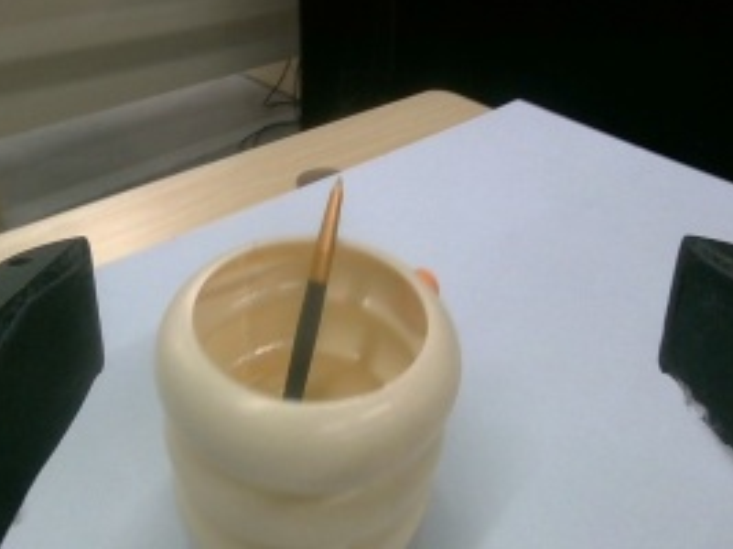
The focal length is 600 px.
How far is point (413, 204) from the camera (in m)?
0.439
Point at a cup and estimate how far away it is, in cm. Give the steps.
Location: (303, 473)
Edge pixels: (160, 393), (454, 393)
Span in the image = 454 − 160 = 294 px
Real span ≈ 9.0 cm
Distance = focal length × real span / span in the image = 600 × 9.0 / 294 = 18.4 cm
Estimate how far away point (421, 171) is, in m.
0.481
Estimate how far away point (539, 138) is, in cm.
54.4
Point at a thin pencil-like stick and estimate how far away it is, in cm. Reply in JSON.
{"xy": [328, 234], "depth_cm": 22.5}
